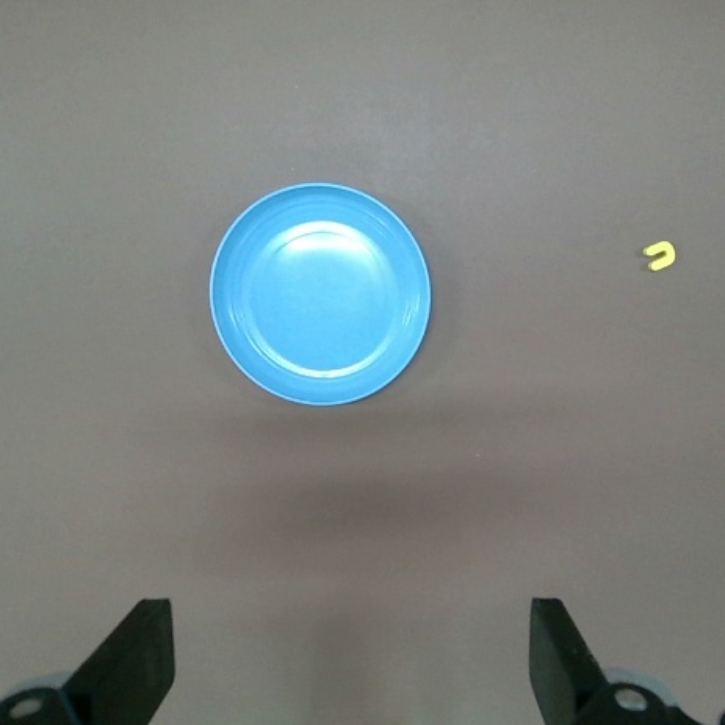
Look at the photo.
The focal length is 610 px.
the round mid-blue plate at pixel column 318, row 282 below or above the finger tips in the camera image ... above
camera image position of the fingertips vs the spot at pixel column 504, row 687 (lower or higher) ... higher
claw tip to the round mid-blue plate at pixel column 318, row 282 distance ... 43 centimetres
